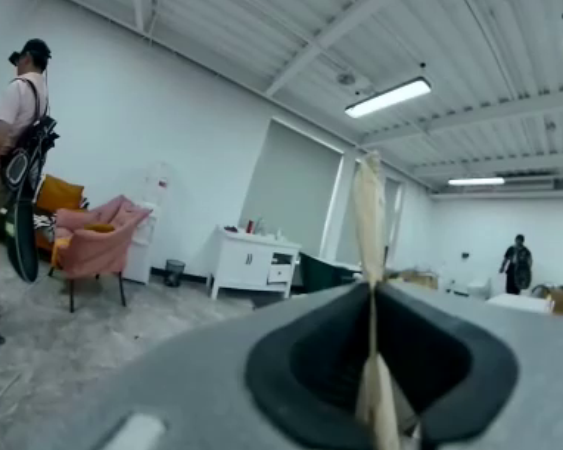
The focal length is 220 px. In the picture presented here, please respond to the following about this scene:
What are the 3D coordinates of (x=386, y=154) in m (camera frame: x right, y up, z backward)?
(2.018, 1.368, -3.867)

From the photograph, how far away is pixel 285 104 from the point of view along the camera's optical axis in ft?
9.707

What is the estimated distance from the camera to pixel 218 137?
291.0 centimetres

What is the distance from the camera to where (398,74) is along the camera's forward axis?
1751mm

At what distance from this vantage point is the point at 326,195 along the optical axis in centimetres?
381.6

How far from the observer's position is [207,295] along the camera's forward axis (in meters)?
2.717

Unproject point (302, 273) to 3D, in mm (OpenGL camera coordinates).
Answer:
(287, -704, -3307)

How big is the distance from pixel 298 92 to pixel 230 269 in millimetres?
2472

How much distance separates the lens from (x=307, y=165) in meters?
3.574

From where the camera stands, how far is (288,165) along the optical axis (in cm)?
343.8

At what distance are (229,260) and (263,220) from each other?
29.67 inches

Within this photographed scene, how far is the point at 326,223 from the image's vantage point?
3.875m

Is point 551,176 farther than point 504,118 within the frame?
Yes

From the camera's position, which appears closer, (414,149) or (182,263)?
(182,263)

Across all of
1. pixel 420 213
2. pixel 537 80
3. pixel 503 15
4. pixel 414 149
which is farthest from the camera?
pixel 420 213

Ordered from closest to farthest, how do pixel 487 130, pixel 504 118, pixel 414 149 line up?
pixel 504 118
pixel 487 130
pixel 414 149

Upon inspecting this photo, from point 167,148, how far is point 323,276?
101.02 inches

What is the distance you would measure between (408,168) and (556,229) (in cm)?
347.7

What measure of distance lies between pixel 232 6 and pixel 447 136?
10.930 ft

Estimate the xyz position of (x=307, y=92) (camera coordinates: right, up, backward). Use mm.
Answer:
(260, 1819, -2761)

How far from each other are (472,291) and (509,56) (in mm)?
4385

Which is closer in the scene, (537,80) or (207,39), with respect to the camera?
(537,80)

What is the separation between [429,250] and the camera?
4.824m
